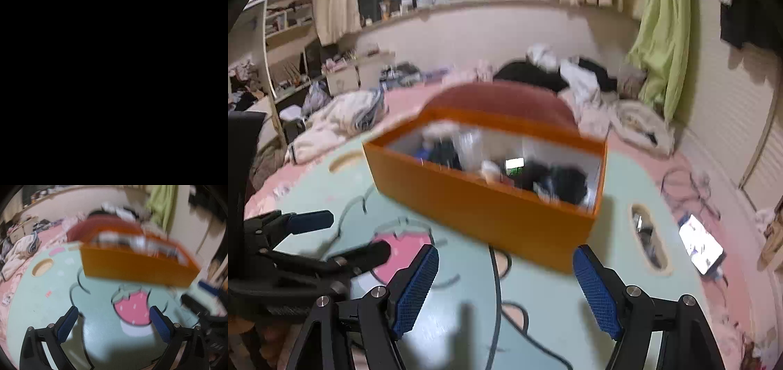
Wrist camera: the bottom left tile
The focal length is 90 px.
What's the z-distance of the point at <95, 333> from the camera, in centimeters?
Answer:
10.3 centimeters
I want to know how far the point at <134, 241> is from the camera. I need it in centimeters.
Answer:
17.4 centimeters
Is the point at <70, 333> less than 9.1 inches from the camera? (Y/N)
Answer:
Y
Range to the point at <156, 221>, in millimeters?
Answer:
750 millimeters
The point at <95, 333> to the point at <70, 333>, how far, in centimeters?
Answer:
3.7 centimeters
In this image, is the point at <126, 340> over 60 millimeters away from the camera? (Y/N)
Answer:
Y
